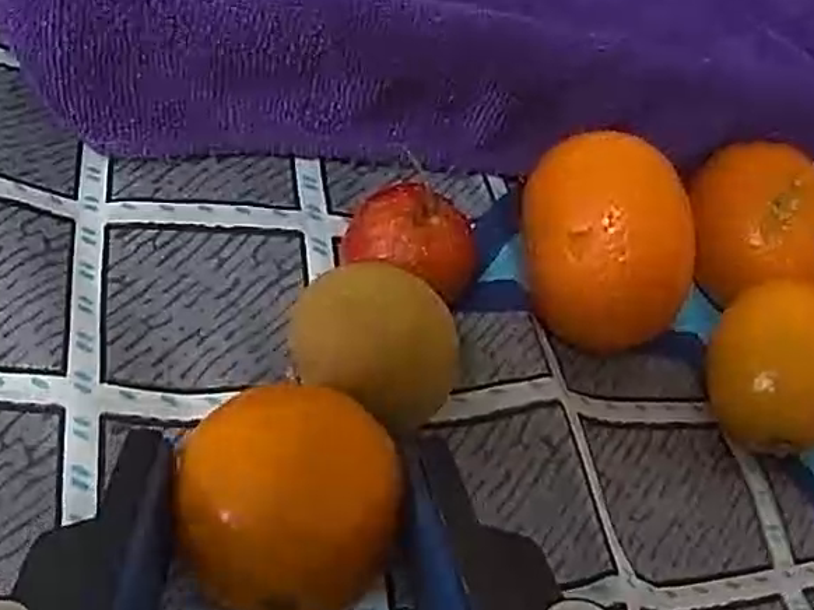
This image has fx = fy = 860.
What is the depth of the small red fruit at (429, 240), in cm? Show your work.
Physical size ≈ 2.4 cm
Endpoints: (353, 209), (479, 261)
Size in pixels = √((479 - 353)² + (261 - 209)²) = 136 px
Distance from the camera = focal length · physical size / size in pixels = 860 · 2.4 / 136 = 15.2 cm
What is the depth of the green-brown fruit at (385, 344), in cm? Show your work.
Physical size ≈ 2.9 cm
Endpoints: (298, 295), (457, 384)
Size in pixels = √((457 - 298)² + (384 - 295)²) = 182 px
Distance from the camera = focal length · physical size / size in pixels = 860 · 2.9 / 182 = 13.7 cm
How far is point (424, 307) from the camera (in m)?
0.131
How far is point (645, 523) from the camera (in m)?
0.132
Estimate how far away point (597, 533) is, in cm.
12.6
